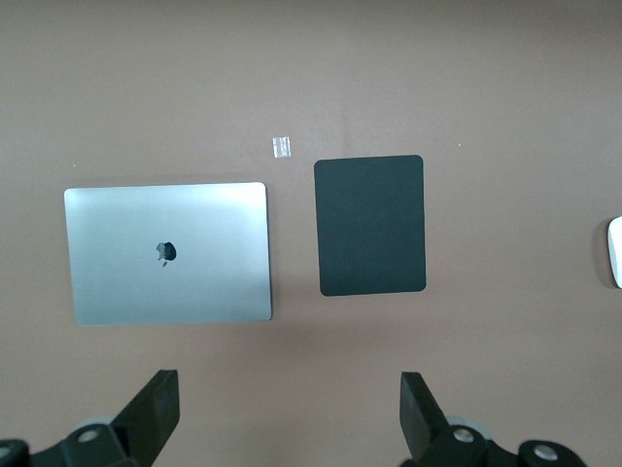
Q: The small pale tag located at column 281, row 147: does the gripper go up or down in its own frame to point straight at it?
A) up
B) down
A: A) up
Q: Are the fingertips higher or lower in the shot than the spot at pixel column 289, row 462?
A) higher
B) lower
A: A) higher
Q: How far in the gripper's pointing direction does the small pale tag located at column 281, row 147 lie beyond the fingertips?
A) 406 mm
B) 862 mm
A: A) 406 mm
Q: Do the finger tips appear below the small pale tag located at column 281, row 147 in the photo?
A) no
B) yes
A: B) yes
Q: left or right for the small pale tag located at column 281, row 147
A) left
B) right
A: A) left
